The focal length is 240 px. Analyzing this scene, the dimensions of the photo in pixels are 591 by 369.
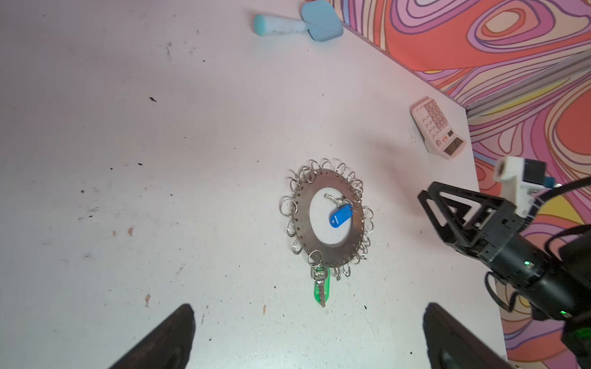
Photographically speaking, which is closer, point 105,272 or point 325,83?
point 105,272

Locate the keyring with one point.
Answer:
[302,215]

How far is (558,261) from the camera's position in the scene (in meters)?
0.27

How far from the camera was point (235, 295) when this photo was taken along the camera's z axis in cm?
27.5

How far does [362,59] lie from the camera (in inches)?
19.45

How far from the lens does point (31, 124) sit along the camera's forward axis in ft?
0.73

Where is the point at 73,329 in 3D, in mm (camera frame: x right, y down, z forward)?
(-185, 113, 208)

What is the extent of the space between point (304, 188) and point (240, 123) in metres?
0.12

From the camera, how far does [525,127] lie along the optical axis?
2.119 ft

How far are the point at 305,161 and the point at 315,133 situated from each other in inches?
2.03

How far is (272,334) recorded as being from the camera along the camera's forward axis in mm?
286

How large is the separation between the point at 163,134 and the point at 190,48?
11.6cm

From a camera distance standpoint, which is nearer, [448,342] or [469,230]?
[448,342]

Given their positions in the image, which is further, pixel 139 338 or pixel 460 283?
pixel 460 283

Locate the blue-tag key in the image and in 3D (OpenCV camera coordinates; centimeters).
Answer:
(341,215), at (7.3, 4.5, 36.9)

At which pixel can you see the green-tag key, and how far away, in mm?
[321,287], 332 mm

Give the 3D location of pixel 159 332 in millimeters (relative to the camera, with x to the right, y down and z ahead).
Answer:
(-45, 46, 81)

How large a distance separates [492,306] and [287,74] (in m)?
0.70

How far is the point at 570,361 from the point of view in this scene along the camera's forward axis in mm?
511

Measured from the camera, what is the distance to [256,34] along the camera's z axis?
366 millimetres
